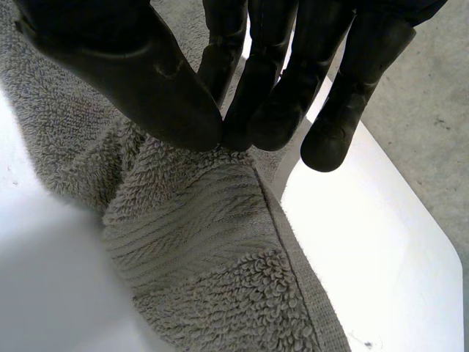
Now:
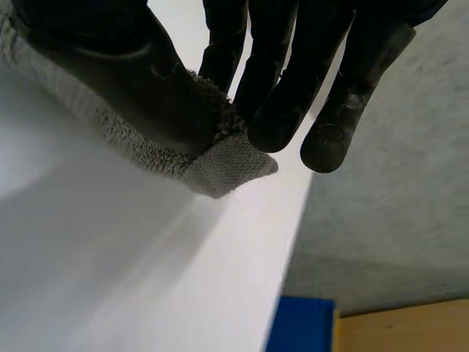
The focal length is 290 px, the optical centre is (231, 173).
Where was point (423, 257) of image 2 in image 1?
out of view
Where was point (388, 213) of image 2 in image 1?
out of view
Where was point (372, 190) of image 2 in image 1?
out of view
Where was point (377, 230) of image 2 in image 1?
out of view
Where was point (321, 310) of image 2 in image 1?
out of view
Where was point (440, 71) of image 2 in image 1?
out of view
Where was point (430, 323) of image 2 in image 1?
out of view
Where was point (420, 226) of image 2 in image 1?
out of view
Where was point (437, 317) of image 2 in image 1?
out of view
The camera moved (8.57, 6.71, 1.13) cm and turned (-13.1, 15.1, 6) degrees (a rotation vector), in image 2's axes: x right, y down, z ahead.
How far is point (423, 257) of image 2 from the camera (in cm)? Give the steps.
Same point in image 1: out of view, so can't triangulate
Depth by eye ≈ 71.6 cm
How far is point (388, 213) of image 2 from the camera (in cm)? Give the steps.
Same point in image 1: out of view, so can't triangulate
Depth by eye ≈ 68.8 cm
